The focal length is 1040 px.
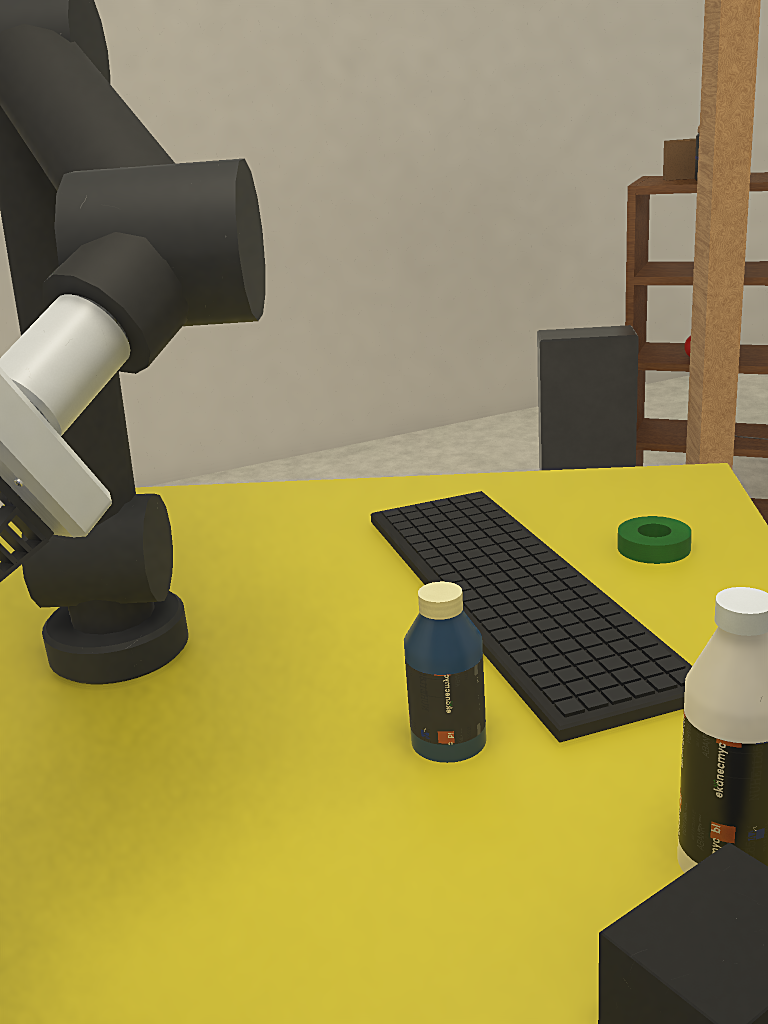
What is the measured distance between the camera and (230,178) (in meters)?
0.56

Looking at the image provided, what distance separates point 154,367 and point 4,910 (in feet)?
9.88

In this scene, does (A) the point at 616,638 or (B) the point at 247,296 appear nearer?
(B) the point at 247,296

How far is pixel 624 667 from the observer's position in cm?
79.4

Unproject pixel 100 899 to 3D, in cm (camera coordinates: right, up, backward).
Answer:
(-17.1, -23.3, -62.9)

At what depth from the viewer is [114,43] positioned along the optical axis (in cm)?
312.7

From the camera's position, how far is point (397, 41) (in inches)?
135.71

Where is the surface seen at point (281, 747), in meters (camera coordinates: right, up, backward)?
(-0.074, -0.171, -0.758)

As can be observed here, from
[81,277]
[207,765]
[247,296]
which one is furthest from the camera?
[207,765]

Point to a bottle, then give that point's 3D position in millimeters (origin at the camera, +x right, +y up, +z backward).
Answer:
[727,735], at (183, -119, -555)

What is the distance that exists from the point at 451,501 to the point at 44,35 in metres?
0.60

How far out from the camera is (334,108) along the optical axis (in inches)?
135.48

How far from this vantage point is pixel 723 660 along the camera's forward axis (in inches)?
21.78

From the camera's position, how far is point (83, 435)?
2.661 ft

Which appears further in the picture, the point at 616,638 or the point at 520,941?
the point at 616,638

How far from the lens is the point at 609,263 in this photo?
404.4 cm

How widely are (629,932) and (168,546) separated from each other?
0.54m

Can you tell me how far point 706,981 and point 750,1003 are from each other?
0.02m
